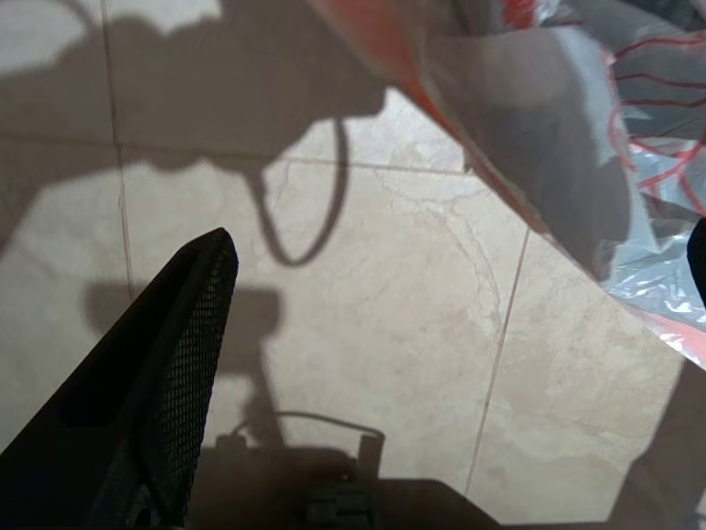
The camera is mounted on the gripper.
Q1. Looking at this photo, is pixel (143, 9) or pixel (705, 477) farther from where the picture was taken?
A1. pixel (705, 477)

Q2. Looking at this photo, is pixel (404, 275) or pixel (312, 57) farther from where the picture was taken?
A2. pixel (404, 275)

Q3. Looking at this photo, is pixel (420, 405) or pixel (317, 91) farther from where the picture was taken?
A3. pixel (420, 405)

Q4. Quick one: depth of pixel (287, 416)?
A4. 0.543 m

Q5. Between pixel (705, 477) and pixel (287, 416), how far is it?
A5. 0.460 m

